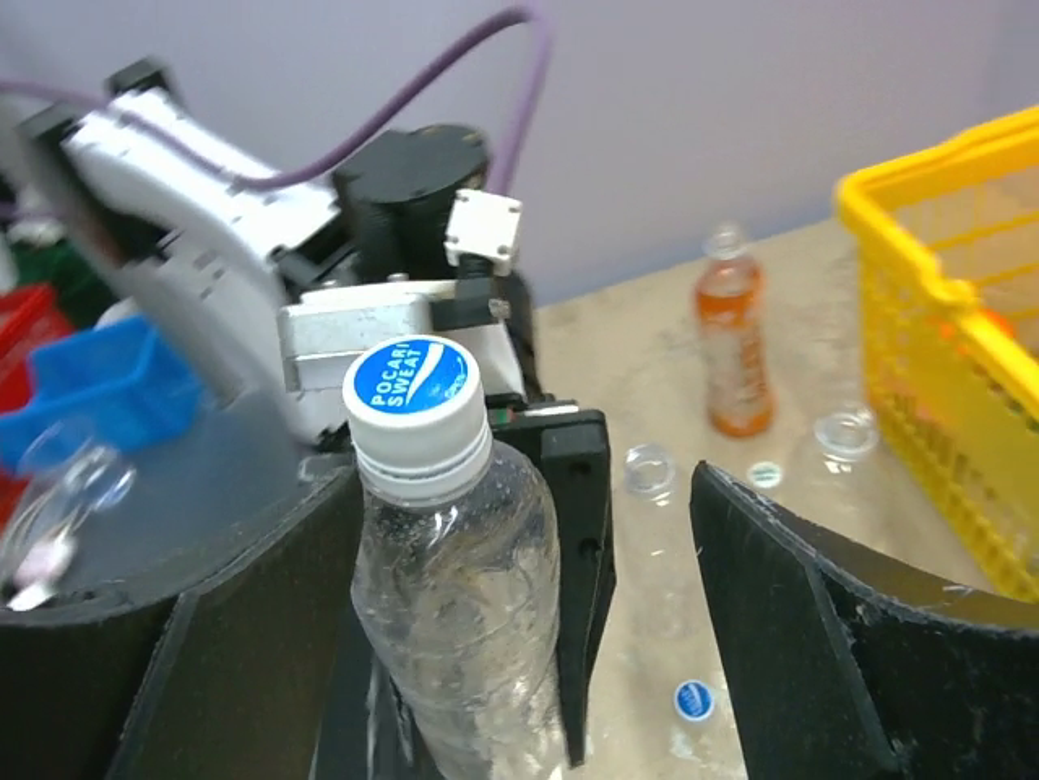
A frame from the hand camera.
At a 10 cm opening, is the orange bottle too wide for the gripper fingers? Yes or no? No
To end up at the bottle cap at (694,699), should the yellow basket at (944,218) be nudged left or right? Left
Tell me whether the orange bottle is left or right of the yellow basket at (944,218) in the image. Left
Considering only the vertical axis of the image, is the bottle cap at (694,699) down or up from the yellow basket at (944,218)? Down
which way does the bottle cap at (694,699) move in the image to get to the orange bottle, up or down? Up
